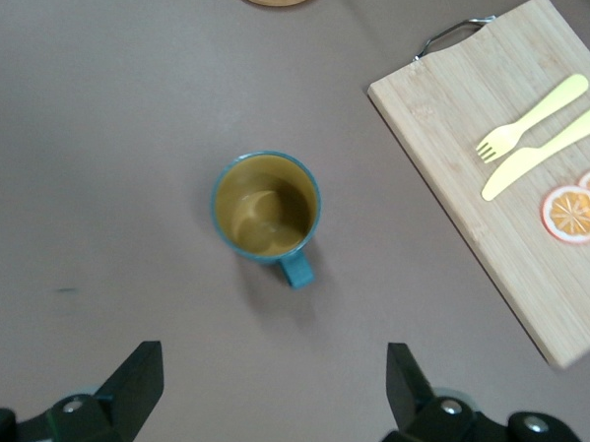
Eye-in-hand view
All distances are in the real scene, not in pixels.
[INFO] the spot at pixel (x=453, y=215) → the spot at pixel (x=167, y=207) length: 28.4 cm
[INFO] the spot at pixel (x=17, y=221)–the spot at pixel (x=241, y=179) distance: 23.0 cm
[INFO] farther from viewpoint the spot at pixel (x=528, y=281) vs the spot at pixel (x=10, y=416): the spot at pixel (x=528, y=281)
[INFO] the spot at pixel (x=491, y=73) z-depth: 40.5 cm
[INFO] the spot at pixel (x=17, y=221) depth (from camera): 37.0 cm
